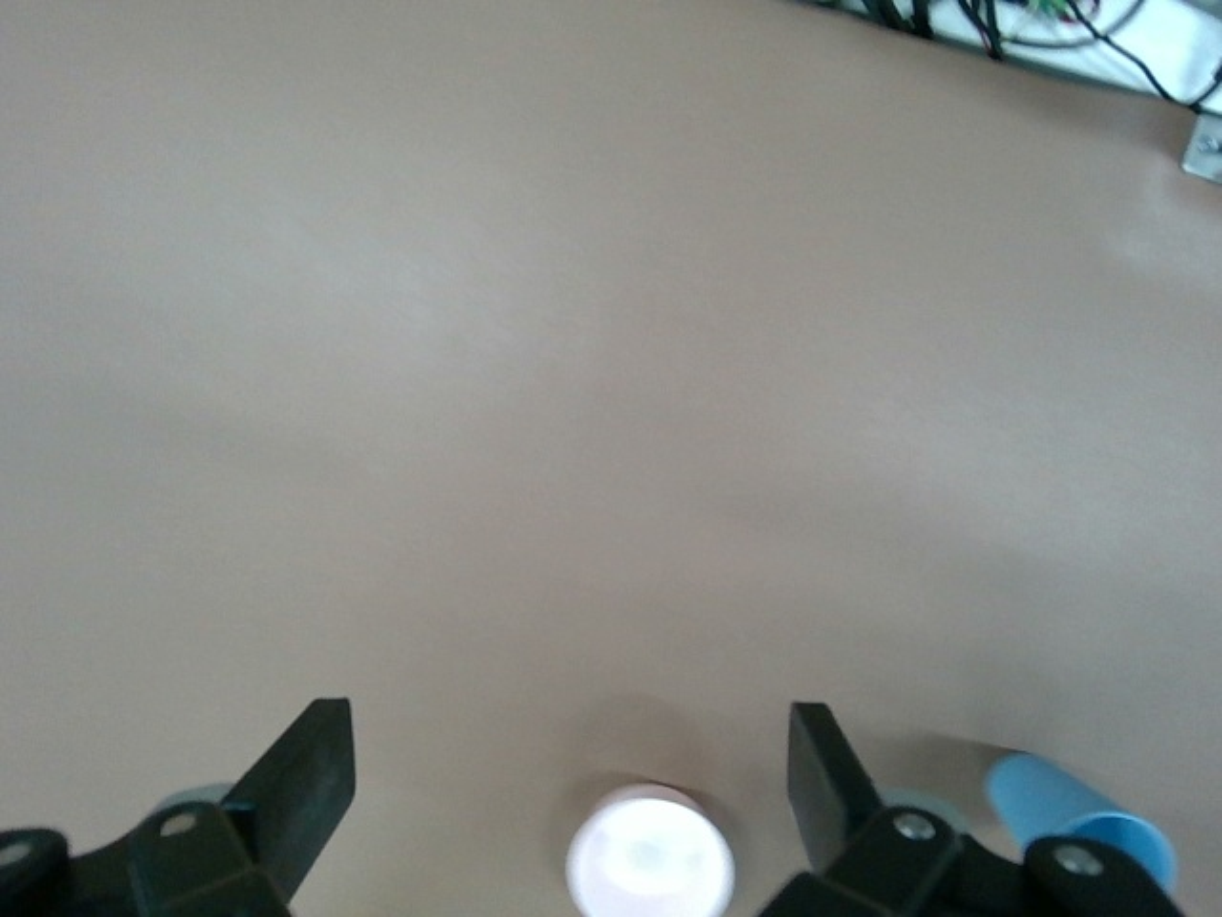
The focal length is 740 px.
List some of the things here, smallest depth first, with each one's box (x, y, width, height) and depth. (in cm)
- blue plastic cup: [987, 755, 189, 137]; 52.3 cm
- white round cup: [567, 785, 166, 132]; 59.8 cm

